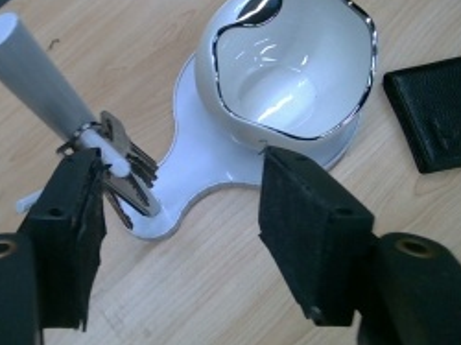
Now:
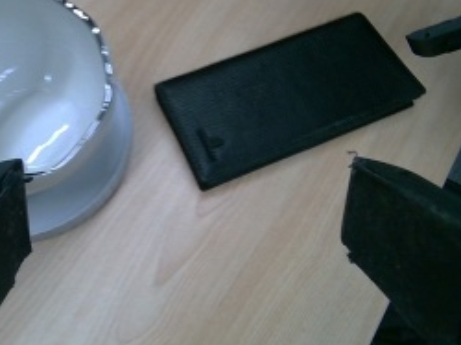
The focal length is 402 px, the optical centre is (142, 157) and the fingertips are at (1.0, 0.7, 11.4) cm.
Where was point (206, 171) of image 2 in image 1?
[431, 157]
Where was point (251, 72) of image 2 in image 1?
out of view
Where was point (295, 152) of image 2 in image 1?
out of view
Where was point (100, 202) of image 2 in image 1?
[328, 167]
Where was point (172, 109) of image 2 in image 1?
[403, 97]
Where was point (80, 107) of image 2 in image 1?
[318, 84]
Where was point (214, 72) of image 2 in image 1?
[452, 68]
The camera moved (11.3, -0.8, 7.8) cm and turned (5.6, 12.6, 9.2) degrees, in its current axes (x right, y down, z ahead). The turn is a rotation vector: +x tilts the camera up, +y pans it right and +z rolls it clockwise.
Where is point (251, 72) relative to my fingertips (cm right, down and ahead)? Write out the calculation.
Same point in image 1: out of view, so can't triangulate
Estimated depth ≈ 31.7 cm
Right of the camera = (x - centre x) * depth / focal length = (251 - 142) * 31.7 / 402 = 8.6 cm
Down from the camera = (y - centre y) * depth / focal length = (72 - 157) * 31.7 / 402 = -6.7 cm
Offset = (right, down, depth) - fingertips = (8.6, -6.7, 31.7) - (1.0, 0.7, 11.4) = (7.6, -7.4, 20.3) cm
Would the fingertips close on that exact spot? no
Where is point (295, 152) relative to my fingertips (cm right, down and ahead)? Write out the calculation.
Same point in image 1: out of view, so can't triangulate
Estimated depth ≈ 29.7 cm
Right of the camera = (x - centre x) * depth / focal length = (295 - 142) * 29.7 / 402 = 11.3 cm
Down from the camera = (y - centre y) * depth / focal length = (152 - 157) * 29.7 / 402 = -0.4 cm
Offset = (right, down, depth) - fingertips = (11.3, -0.4, 29.7) - (1.0, 0.7, 11.4) = (10.3, -1.1, 18.3) cm
Would the fingertips close on that exact spot? no
